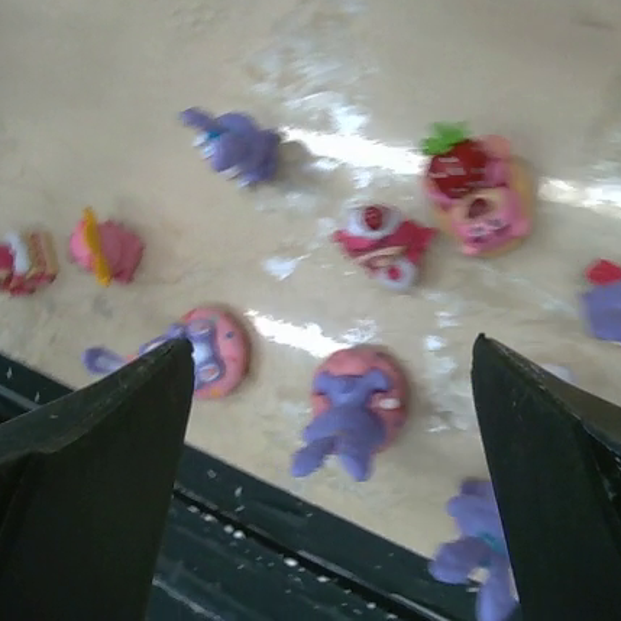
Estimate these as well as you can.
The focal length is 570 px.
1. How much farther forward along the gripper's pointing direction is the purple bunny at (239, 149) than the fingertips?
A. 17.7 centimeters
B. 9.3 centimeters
A. 17.7 centimeters
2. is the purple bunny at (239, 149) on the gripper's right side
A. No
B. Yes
A. No
